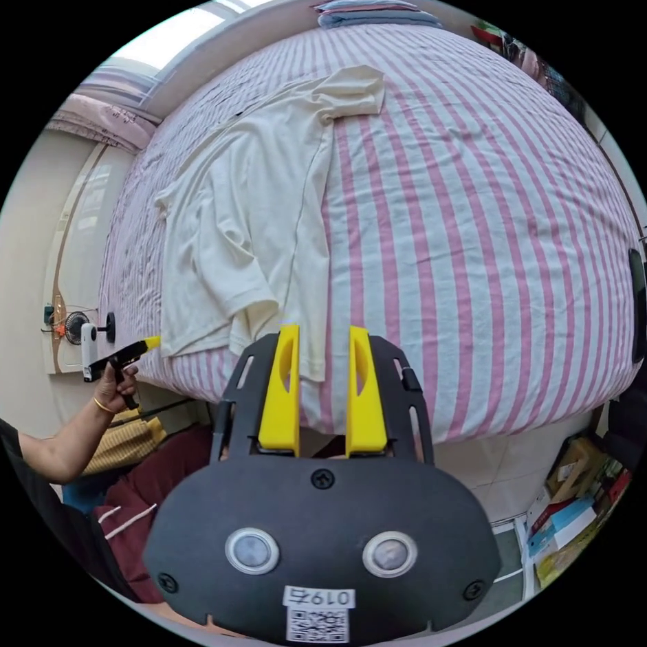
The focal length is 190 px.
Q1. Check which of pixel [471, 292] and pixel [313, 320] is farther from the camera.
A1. Ranking pixel [471, 292] and pixel [313, 320] by depth, the farther comes out as pixel [313, 320].

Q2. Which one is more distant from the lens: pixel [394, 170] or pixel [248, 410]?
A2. Comparing how far pixel [394, 170] and pixel [248, 410] are from the camera, the farther is pixel [394, 170].

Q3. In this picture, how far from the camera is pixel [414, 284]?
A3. Along the camera's viewing axis, pixel [414, 284] is 18.2 cm out.

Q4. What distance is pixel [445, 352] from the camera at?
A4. From where the picture was taken, pixel [445, 352] is about 16.6 cm away.

